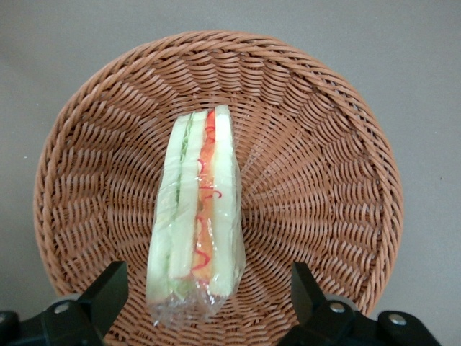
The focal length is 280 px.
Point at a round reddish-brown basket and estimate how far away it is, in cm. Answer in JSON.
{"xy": [322, 207], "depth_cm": 25.8}
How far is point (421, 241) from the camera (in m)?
0.281
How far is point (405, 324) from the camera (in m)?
0.092
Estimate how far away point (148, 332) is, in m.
0.256
